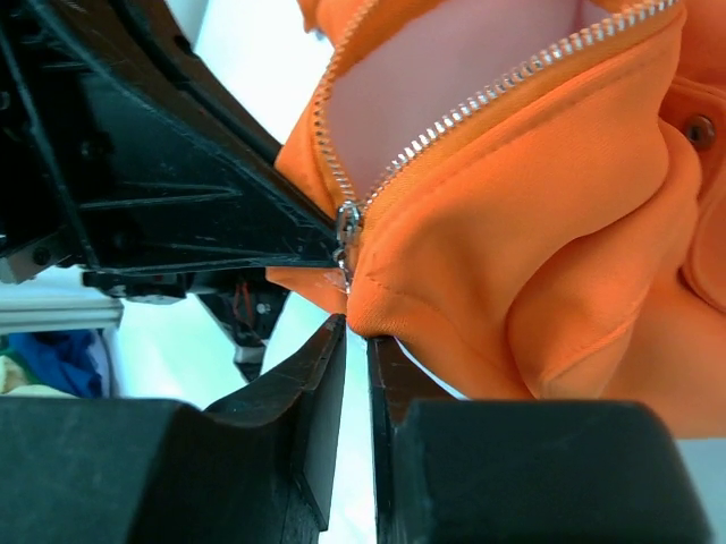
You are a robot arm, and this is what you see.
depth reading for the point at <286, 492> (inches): 2.5
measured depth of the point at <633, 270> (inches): 5.4
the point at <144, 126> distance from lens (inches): 5.0
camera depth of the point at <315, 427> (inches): 3.4
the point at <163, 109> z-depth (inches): 4.8
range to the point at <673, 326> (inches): 6.7
